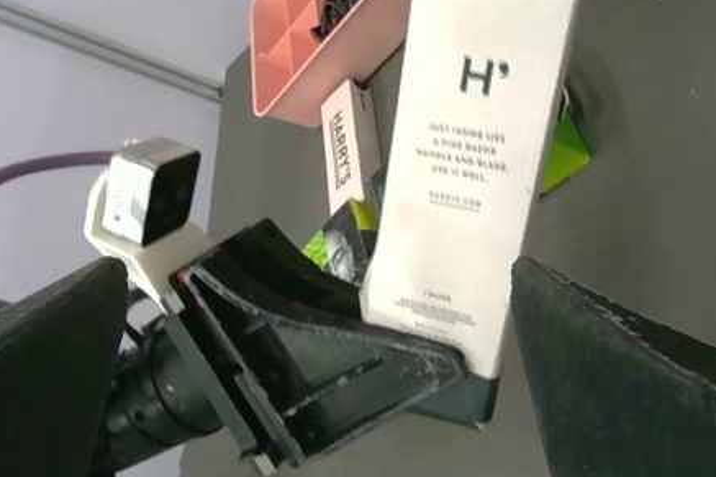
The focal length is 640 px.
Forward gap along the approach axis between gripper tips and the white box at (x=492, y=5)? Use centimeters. approx. 11.1 centimeters
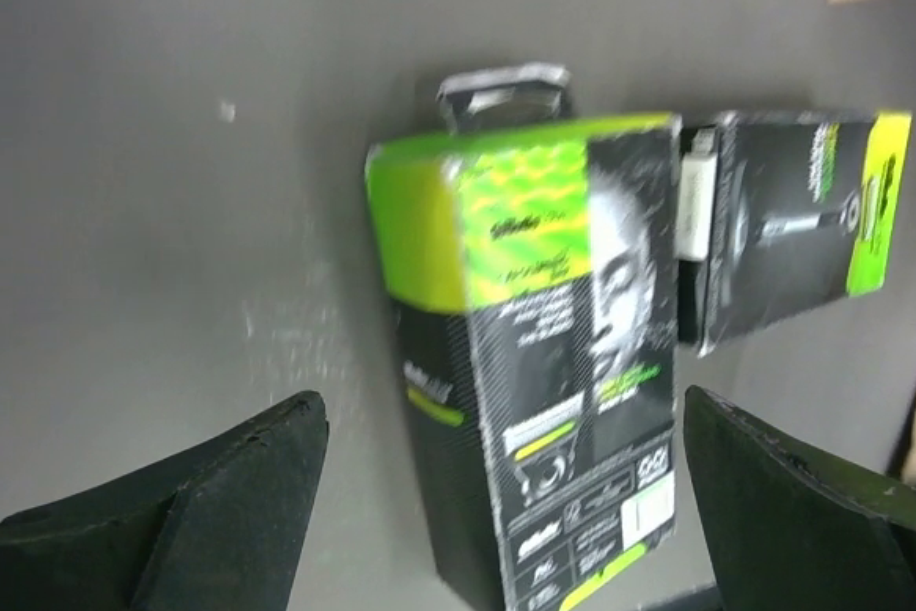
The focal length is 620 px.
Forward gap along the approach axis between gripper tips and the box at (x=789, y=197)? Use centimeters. approx. 14.0 centimeters
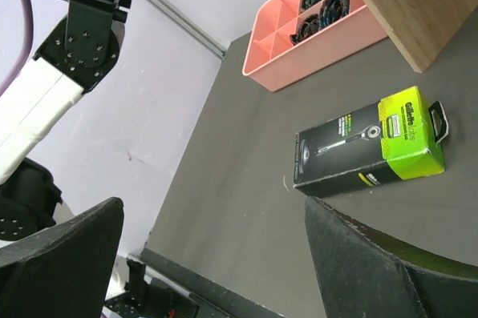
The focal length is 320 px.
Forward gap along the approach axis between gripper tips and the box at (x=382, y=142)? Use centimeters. approx. 18.3 centimeters
